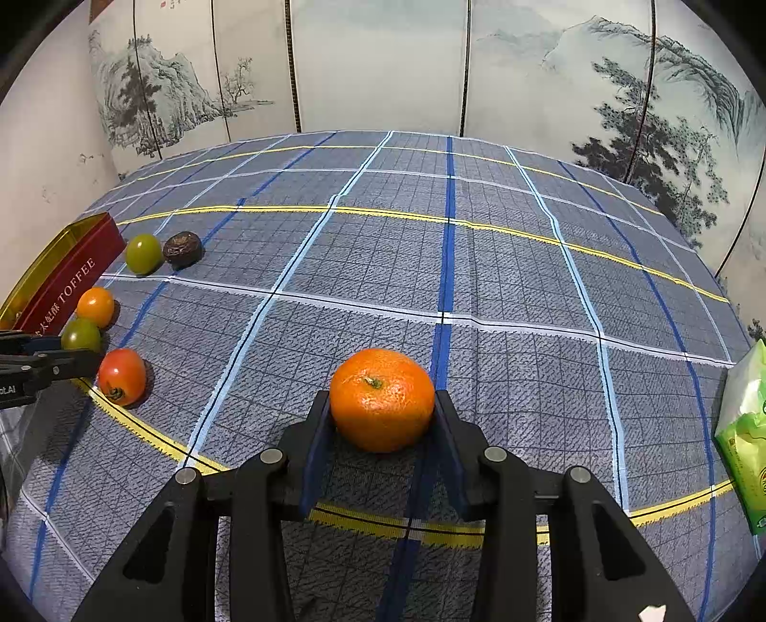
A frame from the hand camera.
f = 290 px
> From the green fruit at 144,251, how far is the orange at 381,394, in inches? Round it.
about 9 inches
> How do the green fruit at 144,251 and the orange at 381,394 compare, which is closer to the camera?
the orange
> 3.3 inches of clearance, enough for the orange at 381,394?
yep
